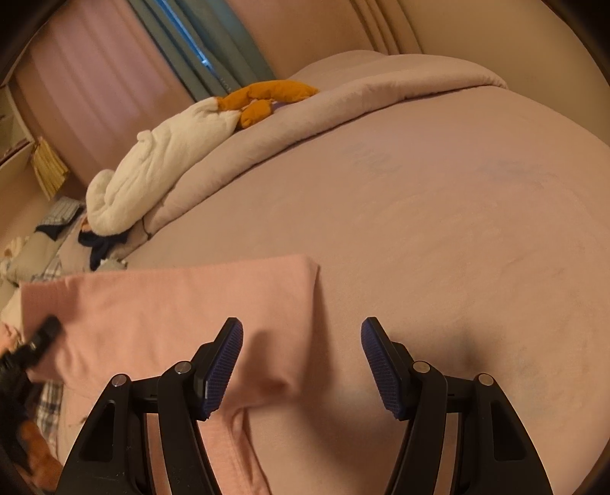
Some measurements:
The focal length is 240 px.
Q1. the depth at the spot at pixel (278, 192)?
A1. 300 millimetres

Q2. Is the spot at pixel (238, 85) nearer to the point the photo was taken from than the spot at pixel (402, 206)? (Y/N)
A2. N

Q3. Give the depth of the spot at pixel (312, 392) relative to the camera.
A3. 124 millimetres

